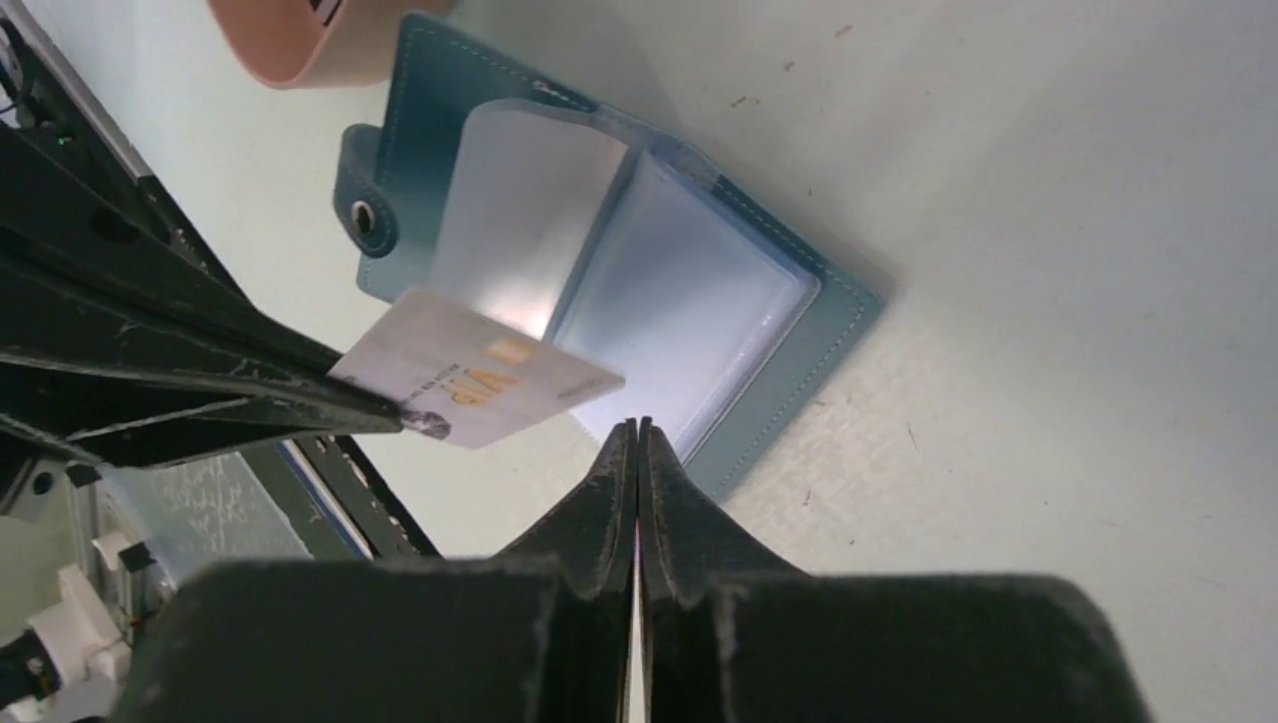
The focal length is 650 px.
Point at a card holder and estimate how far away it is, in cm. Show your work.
Location: (650, 271)
Opposite edges: (382, 128), (810, 395)
Size in pixels = √((810 - 382)² + (395 - 128)²) = 504 px
Real size ≈ 15.1 cm
Distance = focal length · real size / size in pixels = 650 · 15.1 / 504 = 19.5 cm
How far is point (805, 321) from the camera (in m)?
0.173
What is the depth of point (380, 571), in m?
0.033
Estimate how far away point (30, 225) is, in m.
0.134
